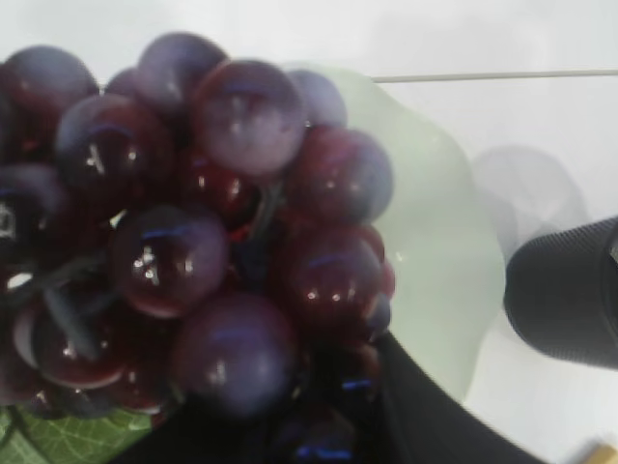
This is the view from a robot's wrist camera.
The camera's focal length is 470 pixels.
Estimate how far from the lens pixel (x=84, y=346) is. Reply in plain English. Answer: Roughly 8.2 centimeters.
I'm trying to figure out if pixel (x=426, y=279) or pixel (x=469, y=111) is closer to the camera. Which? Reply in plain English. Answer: I'd say pixel (x=426, y=279).
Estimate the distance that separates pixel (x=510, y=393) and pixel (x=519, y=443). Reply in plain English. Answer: They're about 2.8 centimeters apart.
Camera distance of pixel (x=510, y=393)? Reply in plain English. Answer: Roughly 29.2 centimeters.
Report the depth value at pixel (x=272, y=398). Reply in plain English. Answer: 7.5 centimeters or so.
